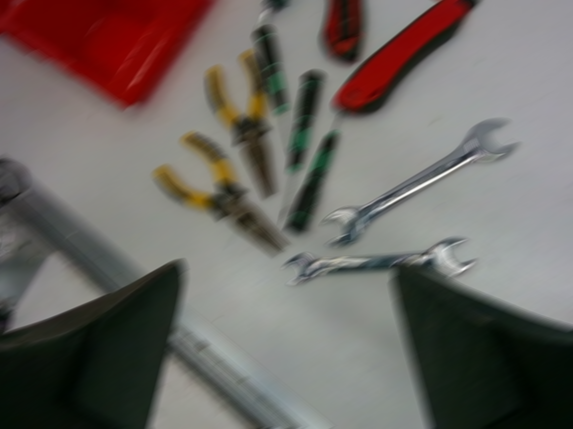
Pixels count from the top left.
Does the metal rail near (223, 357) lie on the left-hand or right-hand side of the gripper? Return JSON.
{"answer": "left"}

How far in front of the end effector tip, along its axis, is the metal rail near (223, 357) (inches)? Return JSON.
{"answer_in": 1.4}

